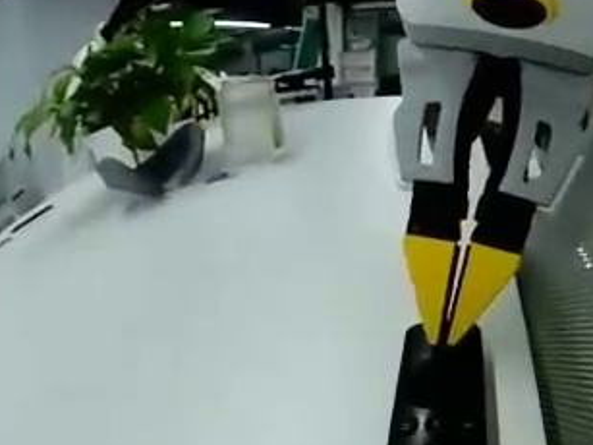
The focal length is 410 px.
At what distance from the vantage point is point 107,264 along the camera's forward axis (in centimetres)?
40.2

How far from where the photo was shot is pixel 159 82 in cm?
59.2

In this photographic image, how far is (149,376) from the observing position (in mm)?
218

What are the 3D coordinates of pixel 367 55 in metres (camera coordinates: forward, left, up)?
(5.747, -0.836, 2.535)

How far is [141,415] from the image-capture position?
19.0 centimetres

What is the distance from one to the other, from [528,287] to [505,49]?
17.3 cm

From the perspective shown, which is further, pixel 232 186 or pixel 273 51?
pixel 273 51

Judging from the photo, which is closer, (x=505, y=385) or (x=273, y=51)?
(x=505, y=385)

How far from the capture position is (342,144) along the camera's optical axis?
690 mm

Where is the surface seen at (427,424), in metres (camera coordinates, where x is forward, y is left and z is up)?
(0.124, -0.044, -0.070)

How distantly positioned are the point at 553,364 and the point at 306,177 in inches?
15.19

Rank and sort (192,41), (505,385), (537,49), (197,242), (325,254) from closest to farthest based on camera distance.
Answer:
(537,49) < (505,385) < (325,254) < (197,242) < (192,41)

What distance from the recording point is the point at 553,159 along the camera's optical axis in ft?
0.440

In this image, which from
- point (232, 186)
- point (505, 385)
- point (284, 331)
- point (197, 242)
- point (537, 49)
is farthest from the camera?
point (232, 186)

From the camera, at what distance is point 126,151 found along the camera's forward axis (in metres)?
0.659

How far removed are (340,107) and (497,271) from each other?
1.153m

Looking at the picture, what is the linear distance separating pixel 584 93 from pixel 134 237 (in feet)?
1.462

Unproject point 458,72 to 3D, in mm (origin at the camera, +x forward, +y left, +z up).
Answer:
(149, -58, 63)

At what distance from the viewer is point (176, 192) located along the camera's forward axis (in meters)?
0.595

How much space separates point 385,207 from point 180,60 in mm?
435

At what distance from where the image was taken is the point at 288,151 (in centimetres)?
69.1

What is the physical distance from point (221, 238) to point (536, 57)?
0.998 ft
